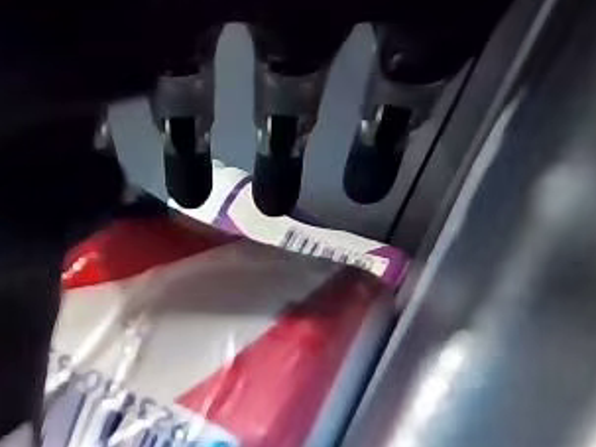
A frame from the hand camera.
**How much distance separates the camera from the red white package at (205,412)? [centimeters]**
9.4 cm.

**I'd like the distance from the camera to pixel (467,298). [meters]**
0.082 m.

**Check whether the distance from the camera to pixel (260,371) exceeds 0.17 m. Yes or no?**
No.

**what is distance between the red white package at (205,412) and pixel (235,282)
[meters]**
0.024 m.

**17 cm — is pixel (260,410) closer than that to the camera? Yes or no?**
Yes.

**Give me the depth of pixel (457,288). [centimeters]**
8.5 cm.

